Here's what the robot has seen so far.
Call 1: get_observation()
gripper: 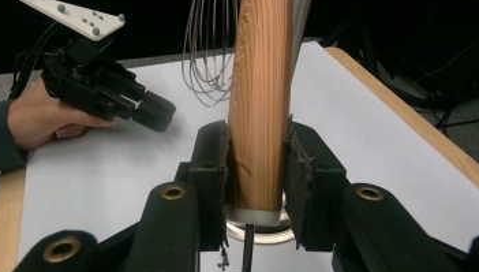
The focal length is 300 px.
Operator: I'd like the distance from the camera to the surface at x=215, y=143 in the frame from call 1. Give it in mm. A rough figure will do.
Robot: 90 millimetres
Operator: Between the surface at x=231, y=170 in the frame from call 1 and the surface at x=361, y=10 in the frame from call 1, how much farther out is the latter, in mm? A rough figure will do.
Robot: 1297 millimetres
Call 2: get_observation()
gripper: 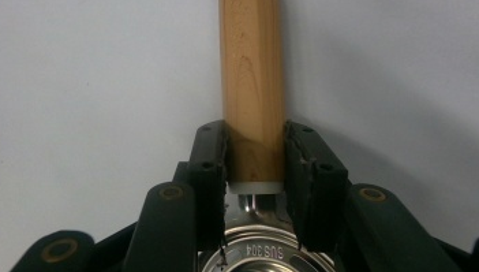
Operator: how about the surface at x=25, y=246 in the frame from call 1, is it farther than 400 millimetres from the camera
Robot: No
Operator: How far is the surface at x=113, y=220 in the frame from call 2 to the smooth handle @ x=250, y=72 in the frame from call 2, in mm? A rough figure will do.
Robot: 91 millimetres
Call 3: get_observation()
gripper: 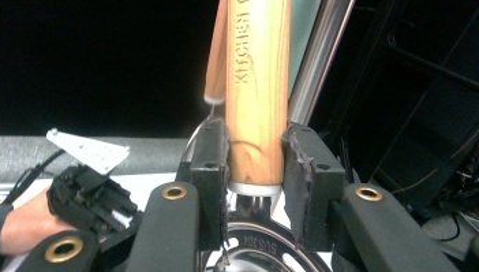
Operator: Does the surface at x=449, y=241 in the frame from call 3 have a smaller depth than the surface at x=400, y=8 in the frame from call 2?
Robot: No
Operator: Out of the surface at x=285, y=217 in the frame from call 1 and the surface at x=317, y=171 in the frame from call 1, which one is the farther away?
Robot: The surface at x=285, y=217 in the frame from call 1
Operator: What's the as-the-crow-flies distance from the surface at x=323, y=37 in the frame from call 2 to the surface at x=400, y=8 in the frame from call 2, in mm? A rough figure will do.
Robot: 29 millimetres
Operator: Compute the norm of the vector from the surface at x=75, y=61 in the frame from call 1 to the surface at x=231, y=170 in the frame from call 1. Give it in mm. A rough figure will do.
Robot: 254 millimetres
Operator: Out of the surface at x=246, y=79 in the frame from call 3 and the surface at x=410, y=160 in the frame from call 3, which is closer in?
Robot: The surface at x=246, y=79 in the frame from call 3
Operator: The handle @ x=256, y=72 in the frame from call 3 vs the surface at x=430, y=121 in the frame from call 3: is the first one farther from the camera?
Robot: No
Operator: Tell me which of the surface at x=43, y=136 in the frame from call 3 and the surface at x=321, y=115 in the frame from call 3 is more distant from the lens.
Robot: The surface at x=321, y=115 in the frame from call 3
